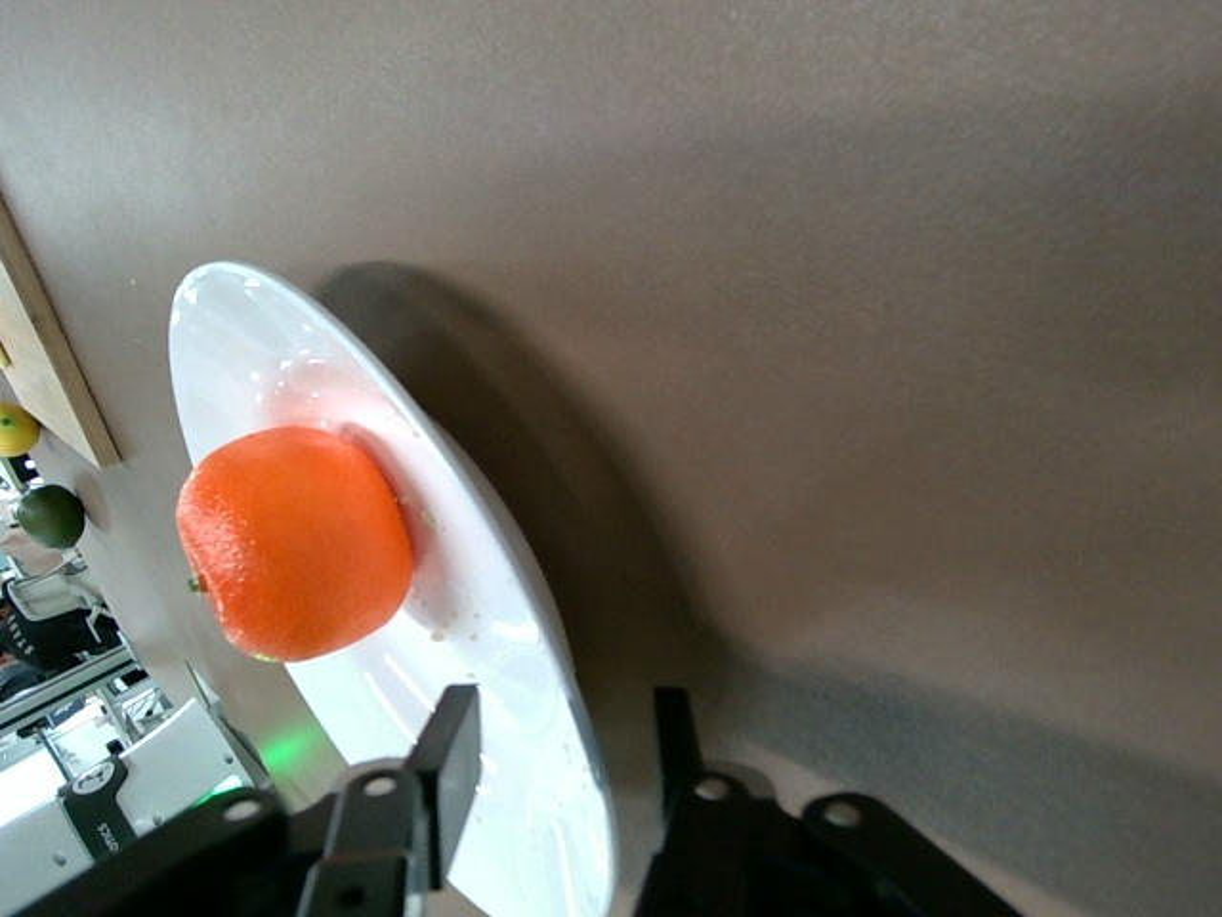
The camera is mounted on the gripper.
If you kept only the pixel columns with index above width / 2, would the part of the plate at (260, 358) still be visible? no
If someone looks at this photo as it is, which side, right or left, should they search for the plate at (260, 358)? left
